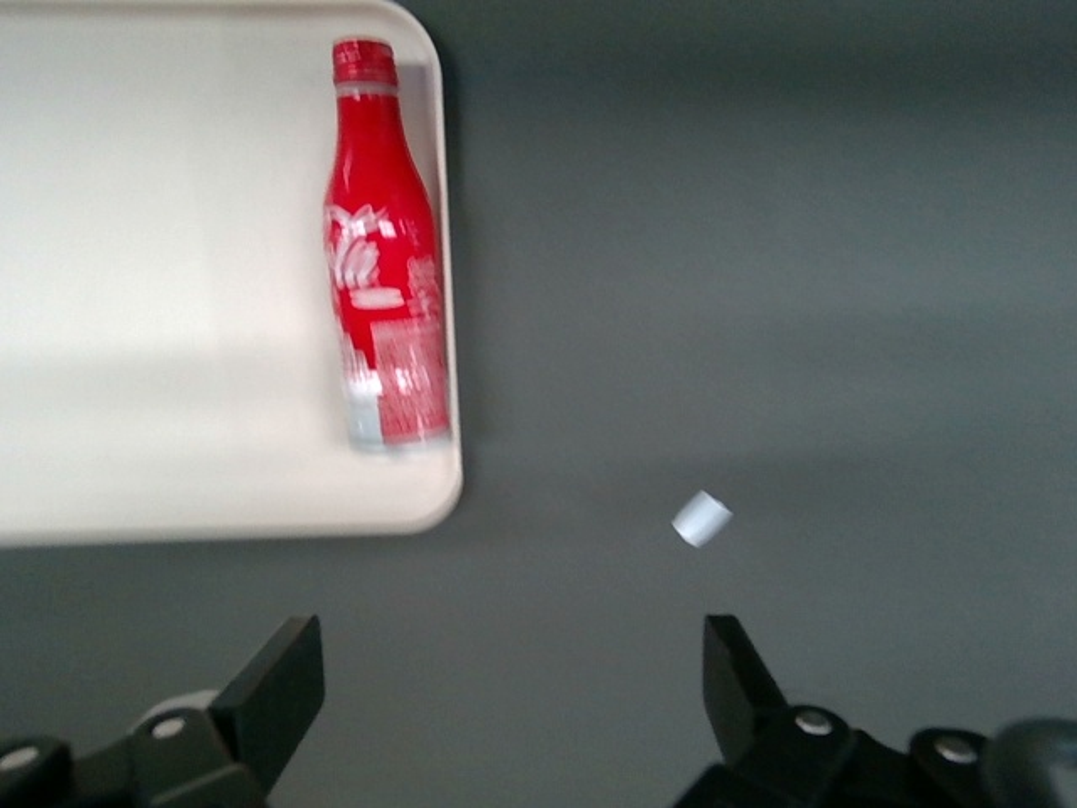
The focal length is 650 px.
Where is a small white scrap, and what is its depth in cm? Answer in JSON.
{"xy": [704, 514], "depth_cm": 38.4}
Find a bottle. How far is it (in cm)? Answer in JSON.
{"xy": [379, 217], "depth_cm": 30.5}
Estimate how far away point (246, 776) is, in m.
0.082
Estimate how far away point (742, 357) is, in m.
0.364
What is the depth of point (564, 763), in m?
0.417
